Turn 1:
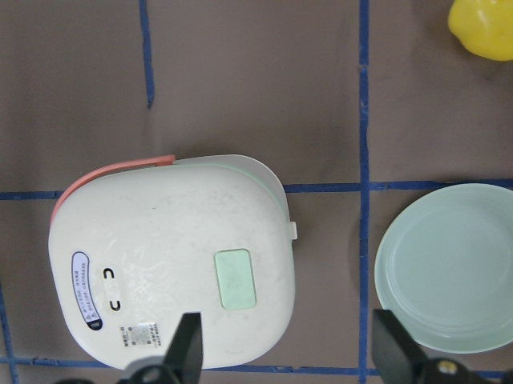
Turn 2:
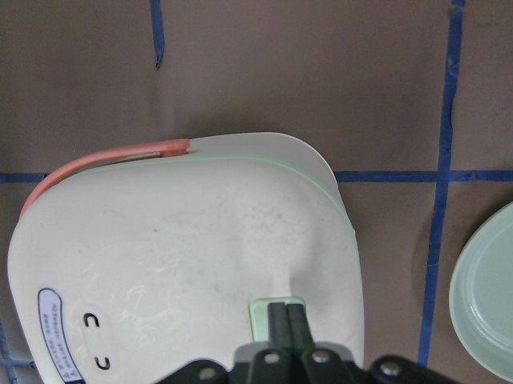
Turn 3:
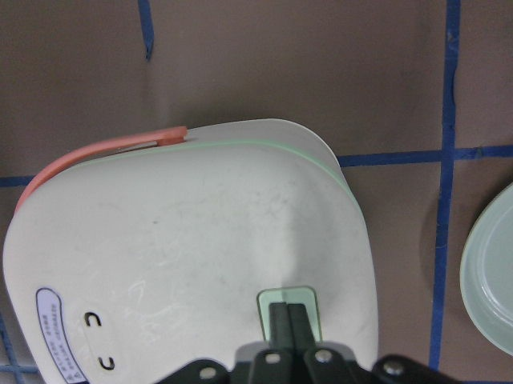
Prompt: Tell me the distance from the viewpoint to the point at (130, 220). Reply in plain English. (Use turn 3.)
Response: The depth is 16.1 centimeters.

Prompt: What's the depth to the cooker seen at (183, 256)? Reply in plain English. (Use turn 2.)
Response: Estimated at 16.7 centimeters.

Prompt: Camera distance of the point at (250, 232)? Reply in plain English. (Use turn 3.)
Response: The point at (250, 232) sits about 15.4 centimeters away.

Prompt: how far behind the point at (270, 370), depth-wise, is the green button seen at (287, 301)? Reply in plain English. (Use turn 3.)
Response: 5.2 centimeters more distance.

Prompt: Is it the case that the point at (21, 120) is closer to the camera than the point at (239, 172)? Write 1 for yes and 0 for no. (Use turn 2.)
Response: 0

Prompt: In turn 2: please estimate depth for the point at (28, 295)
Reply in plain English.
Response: Roughly 18.6 centimeters from the viewpoint.

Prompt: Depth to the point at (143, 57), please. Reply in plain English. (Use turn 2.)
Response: Roughly 32.7 centimeters from the viewpoint.

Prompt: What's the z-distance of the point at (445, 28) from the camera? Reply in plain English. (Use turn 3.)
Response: About 28.2 centimeters from the camera.

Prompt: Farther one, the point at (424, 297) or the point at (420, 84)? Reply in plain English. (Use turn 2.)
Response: That's the point at (424, 297).

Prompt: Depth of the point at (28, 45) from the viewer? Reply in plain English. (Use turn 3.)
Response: About 32.8 centimeters from the camera.

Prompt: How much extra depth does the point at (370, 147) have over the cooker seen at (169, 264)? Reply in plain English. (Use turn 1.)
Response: 15.1 centimeters.

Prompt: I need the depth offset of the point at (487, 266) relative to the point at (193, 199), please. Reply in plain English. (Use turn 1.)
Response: Roughly 16.3 centimeters farther from the camera.

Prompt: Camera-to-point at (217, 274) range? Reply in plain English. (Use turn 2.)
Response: It's about 16.6 centimeters away.

